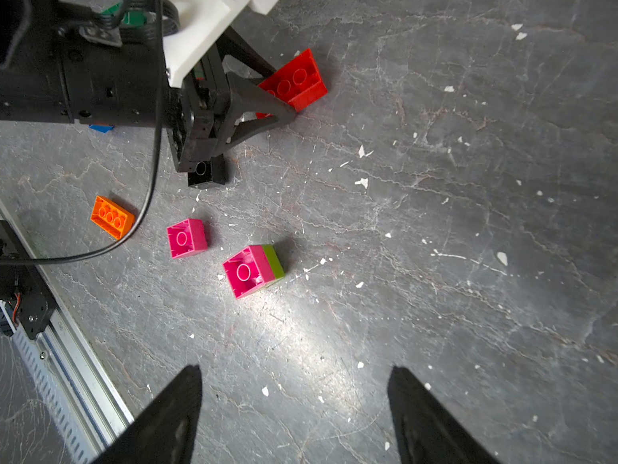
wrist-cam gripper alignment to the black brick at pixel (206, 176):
left by 95 mm / up by 9 mm
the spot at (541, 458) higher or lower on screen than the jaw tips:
lower
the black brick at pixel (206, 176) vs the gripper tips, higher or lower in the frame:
higher
